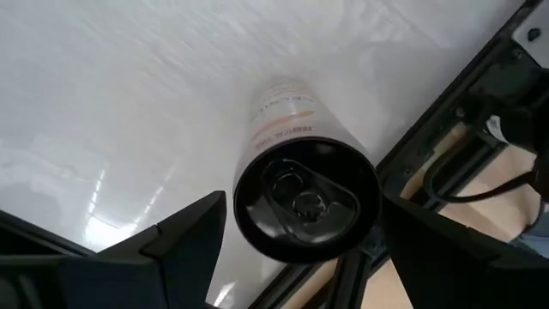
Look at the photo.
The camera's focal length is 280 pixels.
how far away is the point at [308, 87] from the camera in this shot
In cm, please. That's 22.7 cm.
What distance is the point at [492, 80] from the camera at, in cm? Approximately 20.2 cm.
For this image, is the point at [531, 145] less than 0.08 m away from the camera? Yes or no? No
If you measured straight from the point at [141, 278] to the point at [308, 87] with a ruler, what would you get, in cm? The distance is about 19.9 cm.
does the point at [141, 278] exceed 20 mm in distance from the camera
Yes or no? Yes
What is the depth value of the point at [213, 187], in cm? Somewhere near 26.2 cm.
